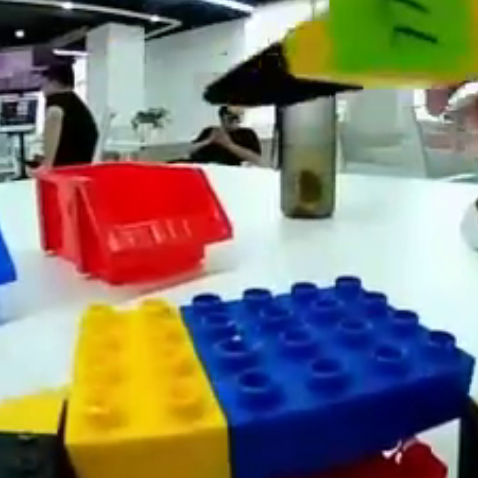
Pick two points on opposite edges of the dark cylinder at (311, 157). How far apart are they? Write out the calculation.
Real size ≈ 6.9 cm
Edges: (279, 157), (334, 157)
Size in pixels = 334 − 279 = 55 px
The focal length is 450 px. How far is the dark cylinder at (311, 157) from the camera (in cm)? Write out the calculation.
Distance = focal length × real size ÷ size in pixels = 450 × 6.9 ÷ 55 = 56.5 cm
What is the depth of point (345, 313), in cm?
12.7
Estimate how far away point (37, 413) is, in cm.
8.6
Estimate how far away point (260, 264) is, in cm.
37.6
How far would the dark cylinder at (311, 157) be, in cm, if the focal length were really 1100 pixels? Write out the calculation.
Distance = focal length × real size ÷ size in pixels = 1100 × 6.9 ÷ 55 = 138.0 cm
